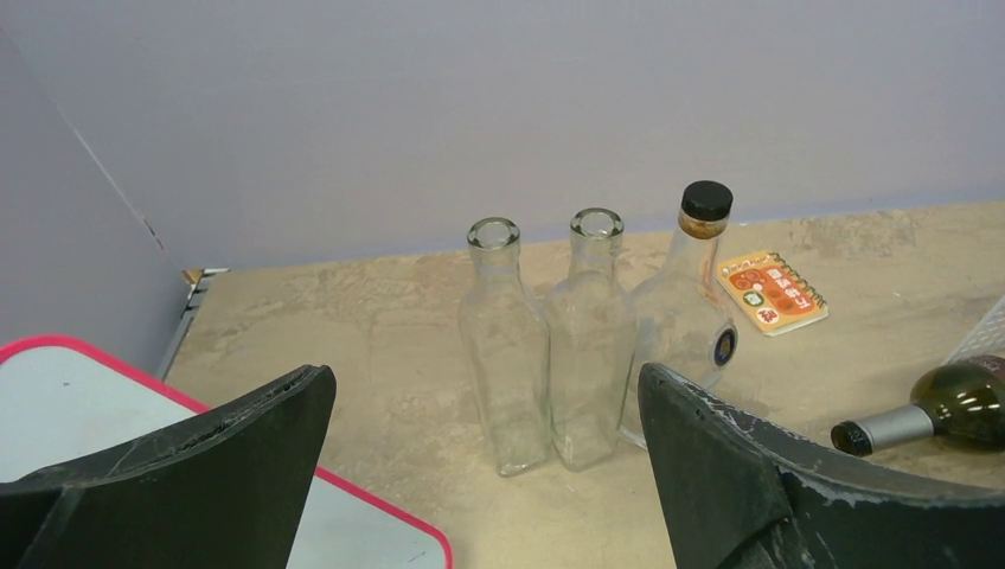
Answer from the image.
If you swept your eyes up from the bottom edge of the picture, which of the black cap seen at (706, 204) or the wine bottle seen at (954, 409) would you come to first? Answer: The wine bottle
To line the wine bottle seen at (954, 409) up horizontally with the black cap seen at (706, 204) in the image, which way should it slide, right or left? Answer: Left
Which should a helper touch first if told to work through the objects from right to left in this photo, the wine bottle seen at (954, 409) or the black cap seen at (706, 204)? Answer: The wine bottle
